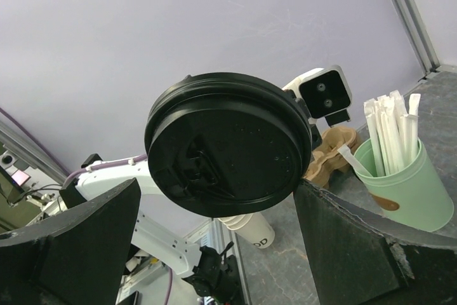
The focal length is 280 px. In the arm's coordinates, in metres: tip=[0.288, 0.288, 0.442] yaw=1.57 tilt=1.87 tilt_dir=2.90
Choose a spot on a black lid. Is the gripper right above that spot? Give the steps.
Black lid: pixel (228, 140)
Spot straight below the gripper: below the image
Error right in the image ~ 0.026 m
Error up in the image ~ -0.014 m (measured parallel to the ground, though from here the point appears above the landing spot)
Image right, in the arm's axes = (cos(yaw), sin(yaw)) = (cos(1.57), sin(1.57)) = (0.001, 1.000)
Image up, in the arm's axes = (-sin(yaw), cos(yaw)) = (-1.000, 0.001)
Move = error right * image right + error up * image up = 0.026 * (0.001, 1.000) + (-0.014) * (-1.000, 0.001) = (0.014, 0.026) m
Target = tip + move = (0.288, 0.288) + (0.014, 0.026) = (0.302, 0.314) m
Length of the move = sqrt(0.014**2 + 0.026**2) = 0.030 m
Lined up (within 0.02 m)? 0.030 >= 0.02, so no
